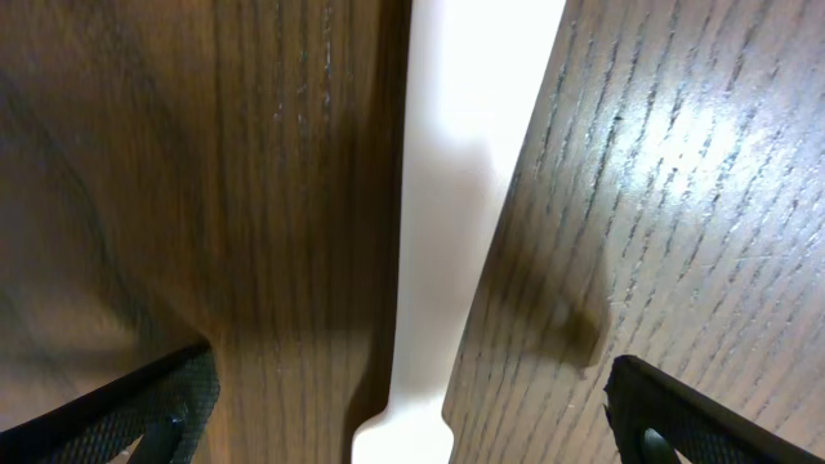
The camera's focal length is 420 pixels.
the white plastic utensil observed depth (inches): 3
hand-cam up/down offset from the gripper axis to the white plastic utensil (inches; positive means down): -3
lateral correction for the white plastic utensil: right
